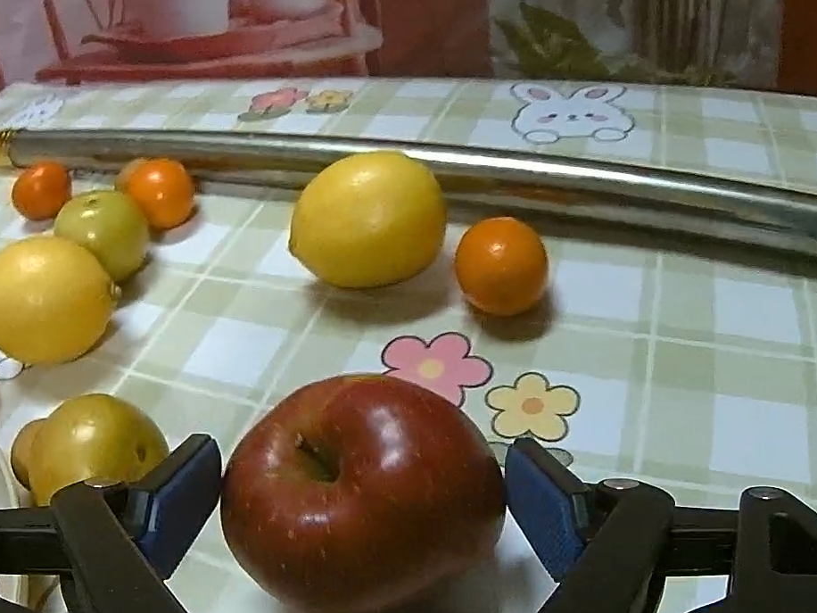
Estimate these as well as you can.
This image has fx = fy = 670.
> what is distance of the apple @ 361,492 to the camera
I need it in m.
0.121 metres
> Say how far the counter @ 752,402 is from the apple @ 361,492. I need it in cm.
15.7 centimetres
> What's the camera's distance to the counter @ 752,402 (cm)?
20.2 centimetres
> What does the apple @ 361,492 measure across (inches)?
2.2 inches
